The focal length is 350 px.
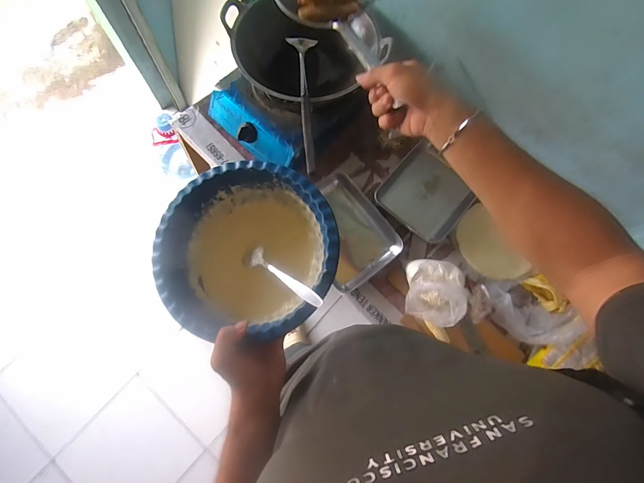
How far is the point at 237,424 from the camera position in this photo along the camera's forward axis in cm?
38.7

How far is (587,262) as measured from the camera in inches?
13.41

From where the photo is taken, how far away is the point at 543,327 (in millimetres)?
736

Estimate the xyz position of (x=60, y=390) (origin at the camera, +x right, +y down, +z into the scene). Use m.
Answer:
(-1.150, 0.658, 1.520)

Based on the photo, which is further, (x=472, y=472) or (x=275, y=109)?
(x=275, y=109)

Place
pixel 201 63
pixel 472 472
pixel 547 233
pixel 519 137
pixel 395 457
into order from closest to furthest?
pixel 472 472 < pixel 395 457 < pixel 547 233 < pixel 519 137 < pixel 201 63

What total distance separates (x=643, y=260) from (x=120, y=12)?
5.150 ft

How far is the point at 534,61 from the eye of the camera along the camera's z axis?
2.231 ft

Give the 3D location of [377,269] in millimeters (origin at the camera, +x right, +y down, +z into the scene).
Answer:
(134, 67, 832)

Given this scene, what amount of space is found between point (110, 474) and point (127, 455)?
3.10 inches

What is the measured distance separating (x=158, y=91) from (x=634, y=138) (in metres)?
1.730

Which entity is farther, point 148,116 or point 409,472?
point 148,116

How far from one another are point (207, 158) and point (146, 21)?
78.5 centimetres

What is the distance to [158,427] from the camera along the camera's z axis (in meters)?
1.407

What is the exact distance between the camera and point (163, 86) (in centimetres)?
157.4

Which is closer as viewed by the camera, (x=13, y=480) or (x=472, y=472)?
(x=472, y=472)

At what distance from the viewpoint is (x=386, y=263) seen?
83.3 centimetres

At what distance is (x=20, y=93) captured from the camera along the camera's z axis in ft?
6.143

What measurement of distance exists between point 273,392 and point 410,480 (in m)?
0.256

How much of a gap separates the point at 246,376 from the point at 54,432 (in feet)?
5.390

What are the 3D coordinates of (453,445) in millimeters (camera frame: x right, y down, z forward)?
(78, 121, 204)

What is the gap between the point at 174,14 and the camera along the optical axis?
1384 millimetres

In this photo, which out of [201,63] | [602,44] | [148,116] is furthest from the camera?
[148,116]
